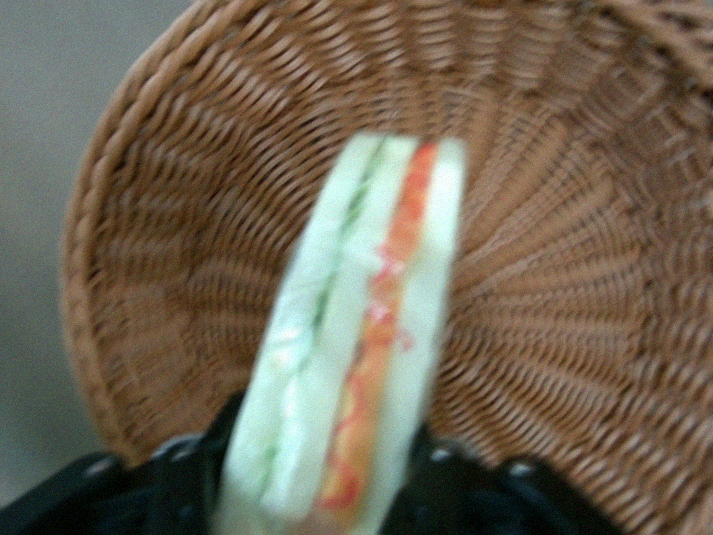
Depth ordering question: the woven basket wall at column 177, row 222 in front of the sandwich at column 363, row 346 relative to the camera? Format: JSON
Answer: {"answer": false}
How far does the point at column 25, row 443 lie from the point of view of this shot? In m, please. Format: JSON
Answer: {"answer_m": 0.261}
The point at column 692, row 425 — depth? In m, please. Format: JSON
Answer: {"answer_m": 0.180}
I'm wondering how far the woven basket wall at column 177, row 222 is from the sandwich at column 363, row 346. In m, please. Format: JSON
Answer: {"answer_m": 0.121}
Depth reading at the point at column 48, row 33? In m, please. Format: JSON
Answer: {"answer_m": 0.209}
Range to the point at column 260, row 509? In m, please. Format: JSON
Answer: {"answer_m": 0.109}
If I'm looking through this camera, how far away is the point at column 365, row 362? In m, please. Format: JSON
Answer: {"answer_m": 0.127}
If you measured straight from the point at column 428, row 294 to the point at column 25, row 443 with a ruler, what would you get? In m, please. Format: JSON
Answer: {"answer_m": 0.273}
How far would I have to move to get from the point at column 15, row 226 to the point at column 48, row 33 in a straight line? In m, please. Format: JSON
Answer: {"answer_m": 0.100}
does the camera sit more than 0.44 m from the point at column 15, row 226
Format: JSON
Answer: {"answer": false}
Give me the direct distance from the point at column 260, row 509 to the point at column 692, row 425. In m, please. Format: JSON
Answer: {"answer_m": 0.179}
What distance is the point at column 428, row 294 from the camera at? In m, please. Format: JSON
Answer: {"answer_m": 0.141}
